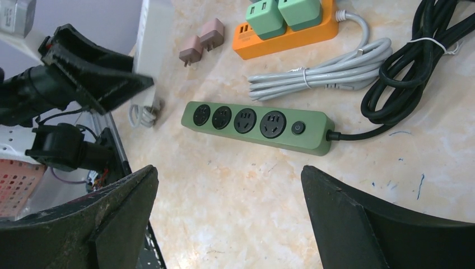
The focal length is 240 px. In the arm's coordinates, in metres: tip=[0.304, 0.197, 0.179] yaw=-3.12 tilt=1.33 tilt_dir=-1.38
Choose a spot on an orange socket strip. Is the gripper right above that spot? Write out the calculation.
Orange socket strip: at (251, 47)
Going straight down, the gripper lands at: (316, 202)
Gap right in the image ~ -0.058 m
Gap up in the image ~ 0.233 m
Image right, in the arm's axes = (cos(yaw), sin(yaw)) = (cos(-3.12), sin(-3.12)) = (-1.000, -0.022)
Image up, in the arm's axes = (-sin(yaw), cos(yaw)) = (0.022, -1.000)
Move = gap right * image right + gap up * image up = -0.058 * (-1.000, -0.022) + 0.233 * (0.022, -1.000) = (0.063, -0.232) m
Goal = tip + move = (0.304, 0.197) + (0.063, -0.232) = (0.367, -0.035) m
Length of the move = sqrt(0.063**2 + (-0.232)**2) = 0.240 m
Lined up (within 0.02 m)? 0.240 >= 0.02, so no
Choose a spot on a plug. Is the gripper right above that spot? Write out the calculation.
Plug: at (264, 18)
Going straight down, the gripper lands at: (316, 202)
Gap right in the image ~ -0.012 m
Gap up in the image ~ 0.222 m
Image right, in the arm's axes = (cos(yaw), sin(yaw)) = (cos(-3.12), sin(-3.12)) = (-1.000, -0.022)
Image up, in the arm's axes = (-sin(yaw), cos(yaw)) = (0.022, -1.000)
Move = gap right * image right + gap up * image up = -0.012 * (-1.000, -0.022) + 0.222 * (0.022, -1.000) = (0.017, -0.222) m
Goal = tip + move = (0.304, 0.197) + (0.017, -0.222) = (0.321, -0.025) m
Length of the move = sqrt(0.017**2 + (-0.222)**2) = 0.223 m
Lined up (within 0.02 m)? 0.223 >= 0.02, so no
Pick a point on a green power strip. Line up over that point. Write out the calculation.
Green power strip: at (287, 129)
Going straight down, the gripper lands at: (316, 202)
Gap right in the image ~ -0.013 m
Gap up in the image ~ 0.083 m
Image right, in the arm's axes = (cos(yaw), sin(yaw)) = (cos(-3.12), sin(-3.12)) = (-1.000, -0.022)
Image up, in the arm's axes = (-sin(yaw), cos(yaw)) = (0.022, -1.000)
Move = gap right * image right + gap up * image up = -0.013 * (-1.000, -0.022) + 0.083 * (0.022, -1.000) = (0.015, -0.083) m
Goal = tip + move = (0.304, 0.197) + (0.015, -0.083) = (0.319, 0.114) m
Length of the move = sqrt(0.015**2 + (-0.083)**2) = 0.084 m
Lined up already (within 0.02 m)? 0.084 >= 0.02, so no
